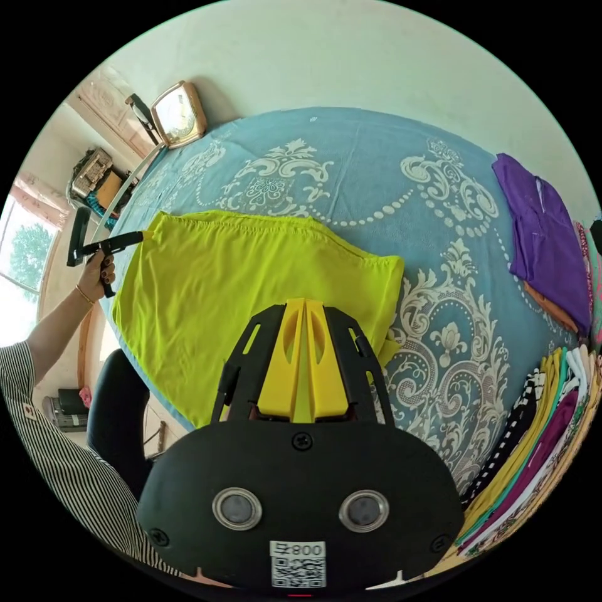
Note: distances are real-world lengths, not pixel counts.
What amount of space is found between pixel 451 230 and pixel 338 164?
31.9 centimetres

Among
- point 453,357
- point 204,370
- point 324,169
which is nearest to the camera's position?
point 453,357

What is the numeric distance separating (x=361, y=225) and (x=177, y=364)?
0.489m

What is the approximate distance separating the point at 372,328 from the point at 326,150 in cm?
50.4

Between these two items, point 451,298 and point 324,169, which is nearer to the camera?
point 451,298

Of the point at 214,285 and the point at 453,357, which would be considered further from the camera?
the point at 214,285

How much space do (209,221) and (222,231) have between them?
0.247ft

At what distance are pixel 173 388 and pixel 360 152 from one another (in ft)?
2.489

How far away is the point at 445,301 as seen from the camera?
0.247 meters

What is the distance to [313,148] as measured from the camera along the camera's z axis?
0.402 m

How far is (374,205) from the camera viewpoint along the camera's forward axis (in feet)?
1.051

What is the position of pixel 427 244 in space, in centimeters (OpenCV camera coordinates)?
(24.0, -11.5, 27.6)

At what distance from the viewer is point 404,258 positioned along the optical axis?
0.920 feet

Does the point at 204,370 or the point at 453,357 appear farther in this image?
the point at 204,370

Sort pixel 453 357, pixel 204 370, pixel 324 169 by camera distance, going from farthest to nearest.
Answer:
pixel 324 169 → pixel 204 370 → pixel 453 357

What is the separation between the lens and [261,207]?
0.387 metres

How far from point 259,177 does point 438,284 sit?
1.707ft

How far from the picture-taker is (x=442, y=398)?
0.700 feet

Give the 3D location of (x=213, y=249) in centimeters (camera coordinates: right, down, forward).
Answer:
(-21.3, -13.1, 37.2)

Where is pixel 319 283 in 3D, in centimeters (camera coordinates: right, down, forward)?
(2.6, -3.4, 28.2)

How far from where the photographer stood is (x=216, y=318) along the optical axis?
1.072ft

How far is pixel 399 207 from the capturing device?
0.306m

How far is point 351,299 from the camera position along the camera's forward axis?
27.1cm
